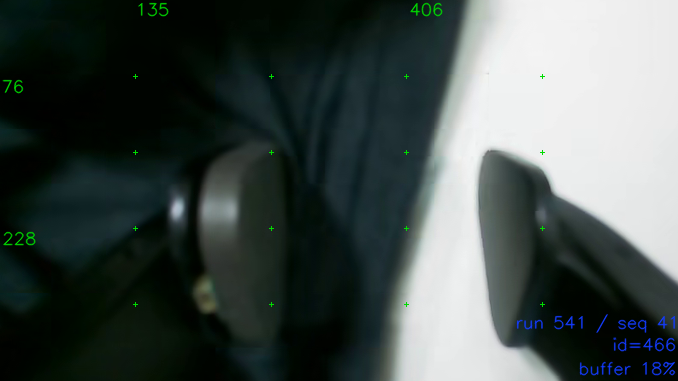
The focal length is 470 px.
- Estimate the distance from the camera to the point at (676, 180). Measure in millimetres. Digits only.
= 126
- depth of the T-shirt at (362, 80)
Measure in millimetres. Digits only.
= 114
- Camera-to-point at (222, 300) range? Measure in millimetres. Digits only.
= 85
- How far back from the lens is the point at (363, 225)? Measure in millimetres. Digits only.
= 114
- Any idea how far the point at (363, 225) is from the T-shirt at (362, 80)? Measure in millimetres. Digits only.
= 35
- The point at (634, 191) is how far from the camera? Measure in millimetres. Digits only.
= 127
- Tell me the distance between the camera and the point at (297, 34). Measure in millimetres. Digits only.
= 116
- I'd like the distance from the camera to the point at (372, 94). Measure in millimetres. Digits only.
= 114
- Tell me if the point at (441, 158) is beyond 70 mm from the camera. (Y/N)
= Y
